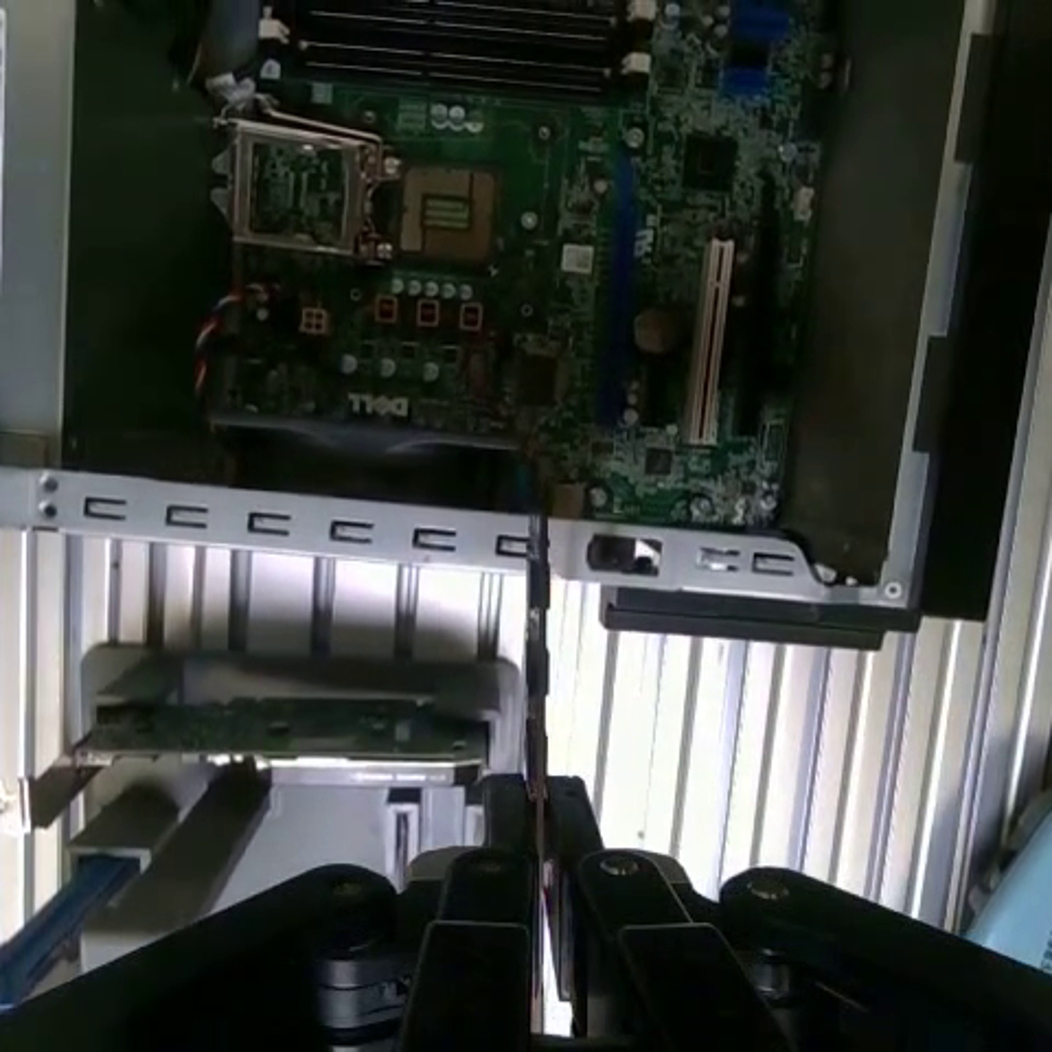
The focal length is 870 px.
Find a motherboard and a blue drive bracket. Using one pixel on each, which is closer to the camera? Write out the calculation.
Motherboard: pixel (524, 220), depth: about 36.9 cm
Blue drive bracket: pixel (27, 954), depth: about 31.5 cm
Comparison: 31.5 < 36.9
Closer to the camera: blue drive bracket
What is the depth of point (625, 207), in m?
0.371
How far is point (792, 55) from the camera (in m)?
0.363
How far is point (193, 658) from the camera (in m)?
0.405
